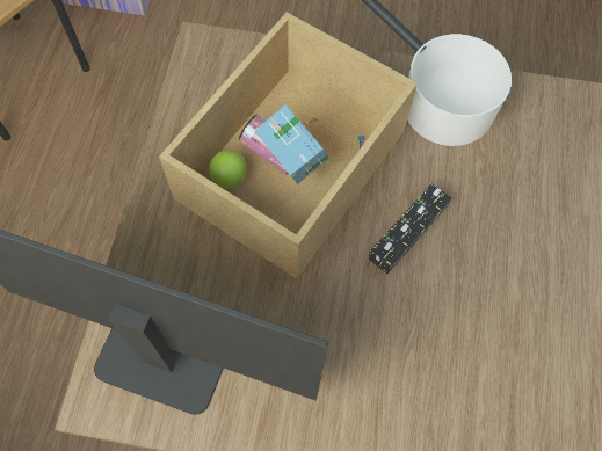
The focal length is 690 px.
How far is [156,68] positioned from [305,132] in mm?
1439

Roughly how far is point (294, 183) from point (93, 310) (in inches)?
19.14

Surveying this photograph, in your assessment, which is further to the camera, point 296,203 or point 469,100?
point 469,100

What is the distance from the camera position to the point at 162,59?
253.7 cm

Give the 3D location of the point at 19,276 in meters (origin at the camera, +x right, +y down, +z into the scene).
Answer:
(-0.437, 0.079, 1.063)

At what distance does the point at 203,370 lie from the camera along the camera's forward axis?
122.8 cm

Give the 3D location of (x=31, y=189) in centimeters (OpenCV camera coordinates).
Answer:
(-90.7, -12.1, 230.7)

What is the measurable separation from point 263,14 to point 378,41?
1.481 ft

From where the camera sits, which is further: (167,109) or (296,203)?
(167,109)

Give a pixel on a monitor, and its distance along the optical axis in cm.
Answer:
[143,320], 98.5 cm

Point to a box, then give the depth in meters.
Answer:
(291,144), 1.250 meters

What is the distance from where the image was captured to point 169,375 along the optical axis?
4.013ft

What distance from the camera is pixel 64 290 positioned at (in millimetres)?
1041

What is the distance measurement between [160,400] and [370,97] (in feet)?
2.346

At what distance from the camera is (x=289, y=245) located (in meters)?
1.186

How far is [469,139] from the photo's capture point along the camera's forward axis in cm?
142.6

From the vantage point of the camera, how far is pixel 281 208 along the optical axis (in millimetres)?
1370

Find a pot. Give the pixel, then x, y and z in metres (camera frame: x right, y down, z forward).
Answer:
[451, 82], at (0.328, -0.310, 1.501)

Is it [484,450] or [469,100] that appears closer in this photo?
[484,450]

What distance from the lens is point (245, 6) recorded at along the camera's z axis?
2.647 m
